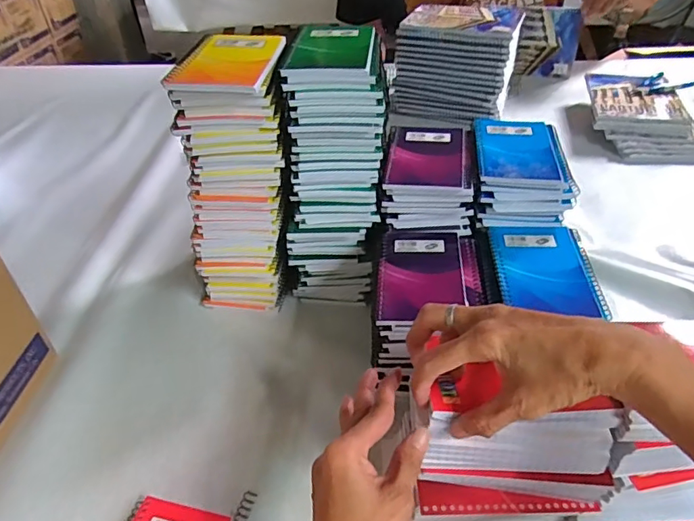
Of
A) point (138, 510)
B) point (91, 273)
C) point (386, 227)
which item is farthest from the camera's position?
point (91, 273)

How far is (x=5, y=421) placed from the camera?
48.2cm

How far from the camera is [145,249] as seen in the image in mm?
718

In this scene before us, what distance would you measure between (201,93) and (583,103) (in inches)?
33.68

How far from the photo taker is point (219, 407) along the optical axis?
0.508 metres

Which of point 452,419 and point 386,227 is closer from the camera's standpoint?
point 452,419

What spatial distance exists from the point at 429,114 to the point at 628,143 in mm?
360

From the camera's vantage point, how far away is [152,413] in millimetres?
503

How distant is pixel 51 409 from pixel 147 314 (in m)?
0.148

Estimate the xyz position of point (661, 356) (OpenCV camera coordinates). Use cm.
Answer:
(17.2, 5.3, 27.3)

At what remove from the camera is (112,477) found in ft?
1.478

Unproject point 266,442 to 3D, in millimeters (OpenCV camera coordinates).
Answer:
(-76, 172, 473)

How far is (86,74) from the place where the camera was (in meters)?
1.281

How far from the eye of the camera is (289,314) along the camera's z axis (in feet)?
1.978

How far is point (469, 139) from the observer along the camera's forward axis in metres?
0.570

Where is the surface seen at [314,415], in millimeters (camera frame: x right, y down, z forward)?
(-32, 152, 492)

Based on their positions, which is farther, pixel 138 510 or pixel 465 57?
pixel 465 57

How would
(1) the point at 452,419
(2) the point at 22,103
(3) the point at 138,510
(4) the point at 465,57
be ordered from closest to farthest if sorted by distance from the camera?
1. (1) the point at 452,419
2. (3) the point at 138,510
3. (4) the point at 465,57
4. (2) the point at 22,103

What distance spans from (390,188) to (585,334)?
10.83 inches

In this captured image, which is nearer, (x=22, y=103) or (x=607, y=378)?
(x=607, y=378)

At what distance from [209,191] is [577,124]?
0.754 meters

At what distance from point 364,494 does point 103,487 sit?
0.278 m

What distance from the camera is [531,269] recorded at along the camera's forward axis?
48.1 cm
